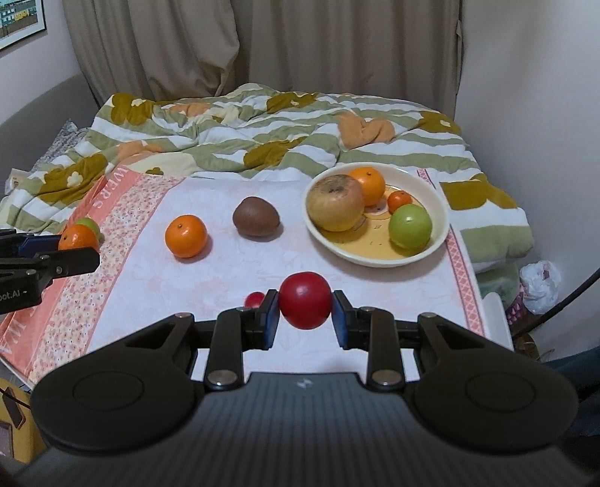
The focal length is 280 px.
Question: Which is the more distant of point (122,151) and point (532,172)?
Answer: point (122,151)

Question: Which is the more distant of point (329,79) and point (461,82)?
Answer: point (329,79)

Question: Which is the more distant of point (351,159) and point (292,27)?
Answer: point (292,27)

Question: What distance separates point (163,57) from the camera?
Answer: 114.2 centimeters

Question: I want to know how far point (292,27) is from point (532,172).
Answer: 124.7 centimeters

